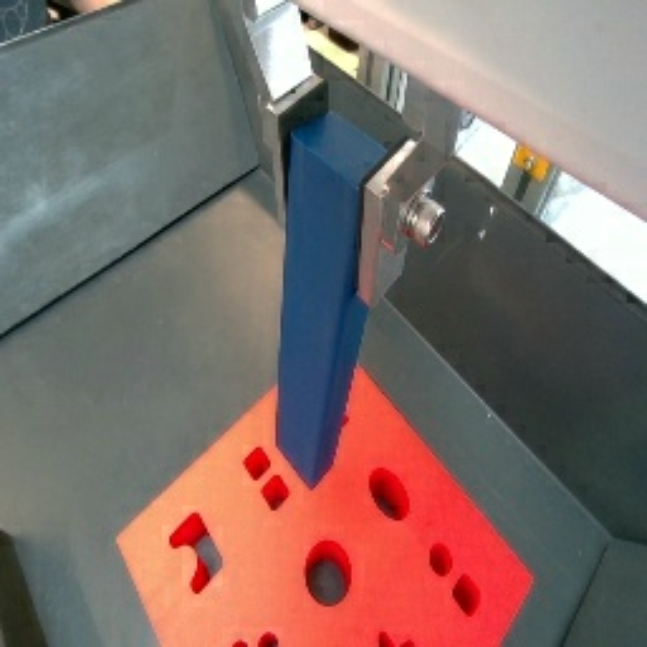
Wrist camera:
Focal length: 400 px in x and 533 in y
What's the range from the camera to the point at [99, 387]? No need to be exact. -> roughly 41 centimeters
Find any bar and give the pixel. -> [317, 332]
